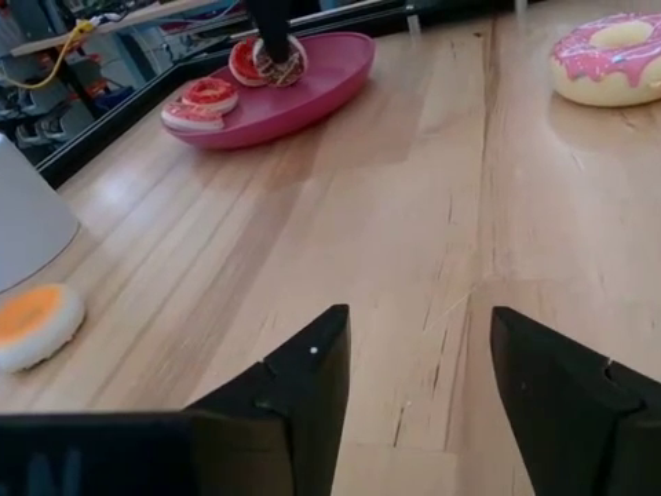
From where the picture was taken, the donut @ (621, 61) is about twenty-four centimetres away.
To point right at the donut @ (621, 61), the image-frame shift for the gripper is up.
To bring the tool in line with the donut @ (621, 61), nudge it right.
